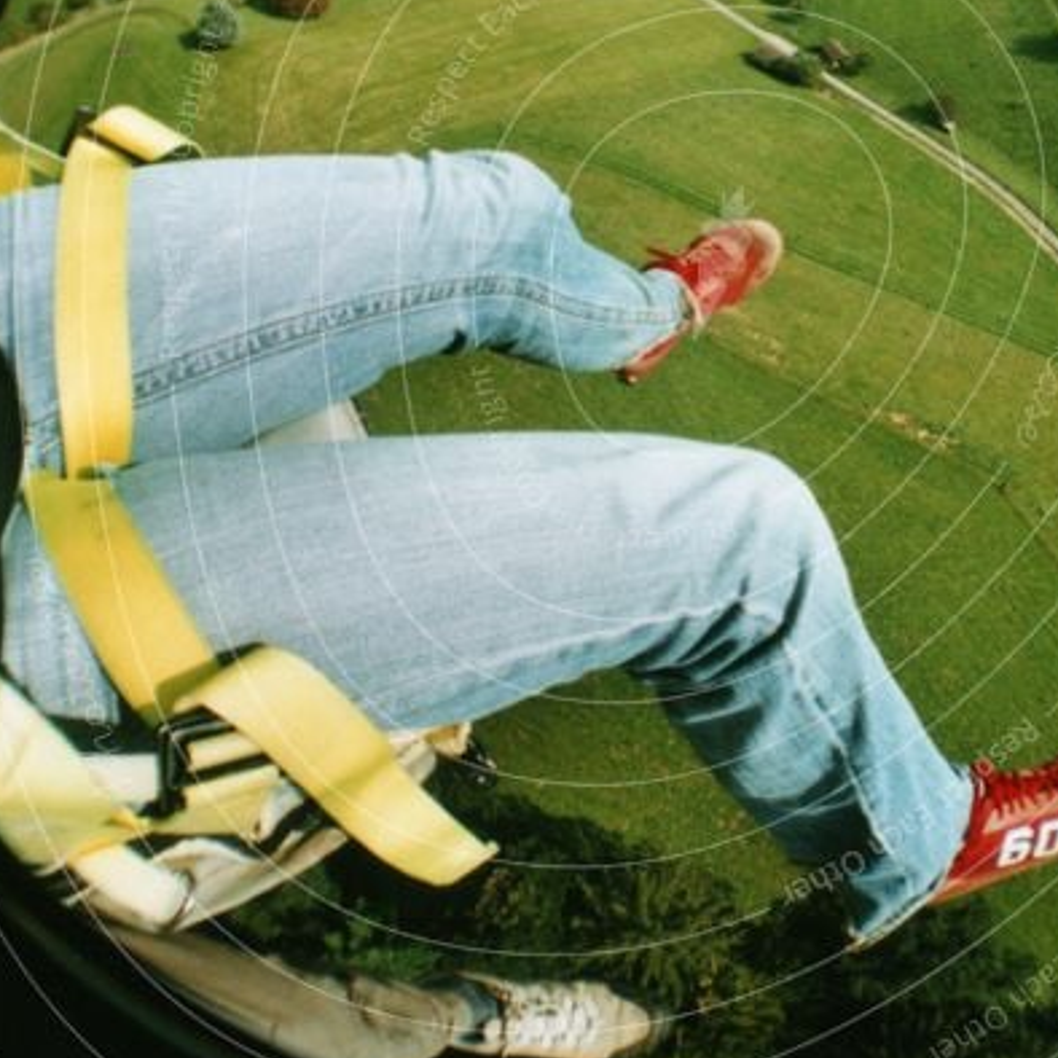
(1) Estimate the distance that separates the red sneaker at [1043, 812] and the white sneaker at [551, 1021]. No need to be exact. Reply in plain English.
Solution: distance from the red sneaker at [1043, 812] to the white sneaker at [551, 1021] is roughly 0.6 meters
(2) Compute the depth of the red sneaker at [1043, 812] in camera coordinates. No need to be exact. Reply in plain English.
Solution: Seen from the camera, the red sneaker at [1043, 812] lies at a depth of 3.7 meters.
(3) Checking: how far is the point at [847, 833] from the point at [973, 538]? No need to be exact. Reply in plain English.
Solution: The 3D distance between the point at [847, 833] and the point at [973, 538] comes to 0.4 meters.
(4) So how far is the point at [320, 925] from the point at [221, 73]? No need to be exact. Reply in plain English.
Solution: A straight line from the point at [320, 925] to the point at [221, 73] would be 1.0 meters long.
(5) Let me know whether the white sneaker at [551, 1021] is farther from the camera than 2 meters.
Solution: yes
